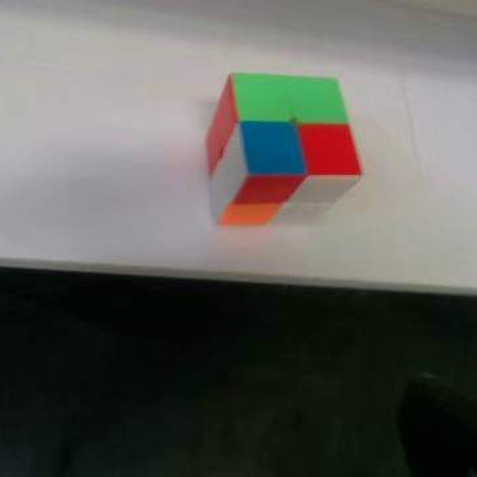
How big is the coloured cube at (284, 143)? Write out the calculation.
Real size ≈ 6.7 cm
Endpoints: (284, 76), (284, 223)
Apparent size = 223 - 76 = 147 px
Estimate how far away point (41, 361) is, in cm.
25.5
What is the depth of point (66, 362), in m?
0.257
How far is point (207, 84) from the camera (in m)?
0.237
